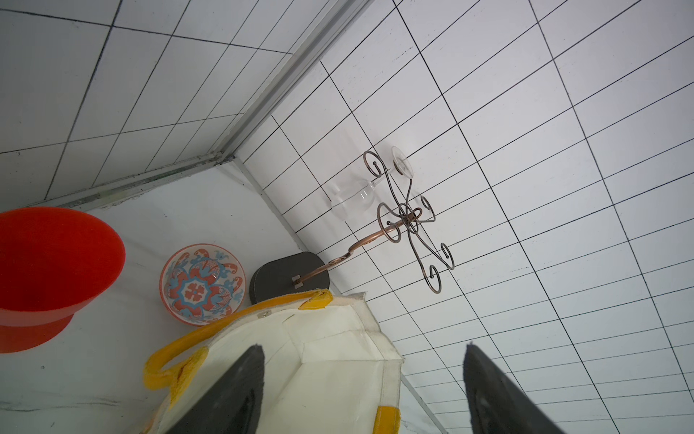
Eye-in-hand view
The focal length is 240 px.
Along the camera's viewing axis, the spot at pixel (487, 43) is 394 mm out.
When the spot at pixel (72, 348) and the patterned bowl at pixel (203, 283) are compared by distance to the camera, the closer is the spot at pixel (72, 348).
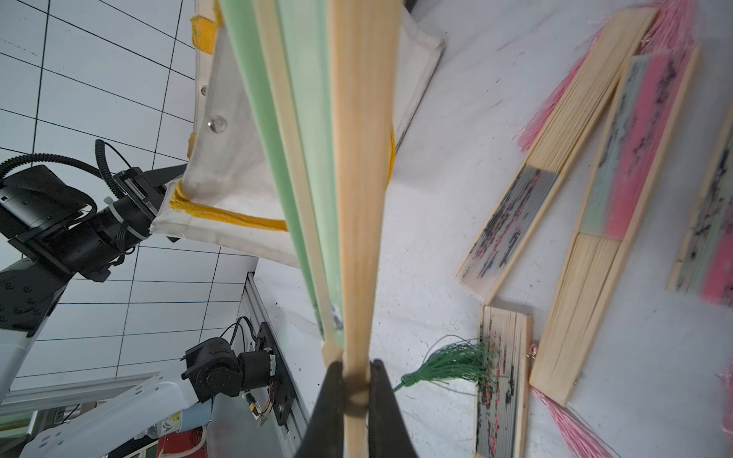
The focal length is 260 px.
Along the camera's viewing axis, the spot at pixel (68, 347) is 578 mm out.
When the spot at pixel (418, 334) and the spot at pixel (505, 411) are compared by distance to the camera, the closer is the spot at pixel (505, 411).
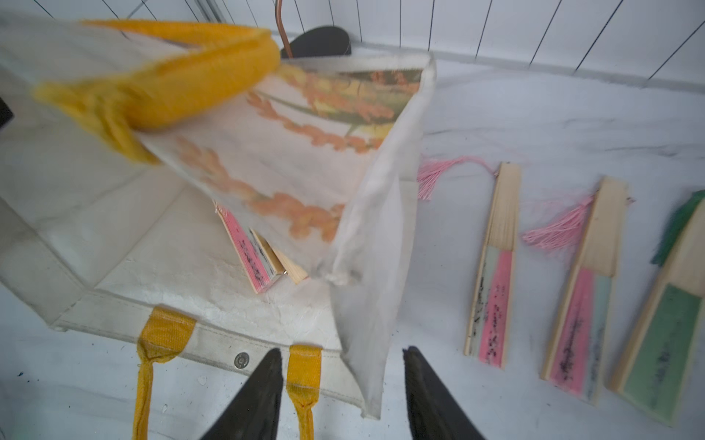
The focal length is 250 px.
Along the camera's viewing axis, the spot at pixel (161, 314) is 248 mm out.
